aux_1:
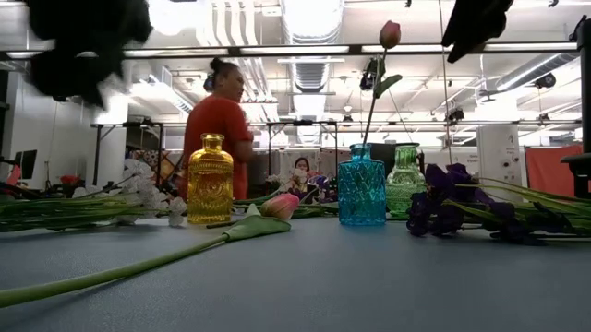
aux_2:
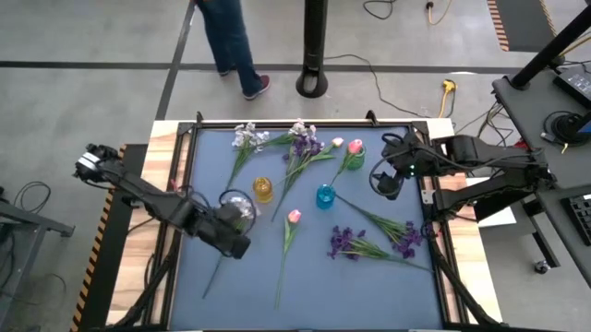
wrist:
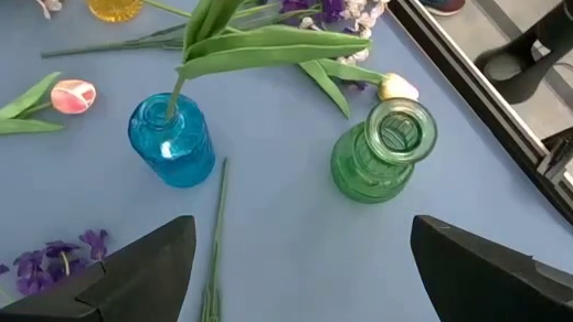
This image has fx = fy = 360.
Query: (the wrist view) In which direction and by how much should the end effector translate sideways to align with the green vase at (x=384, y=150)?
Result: right 62 mm
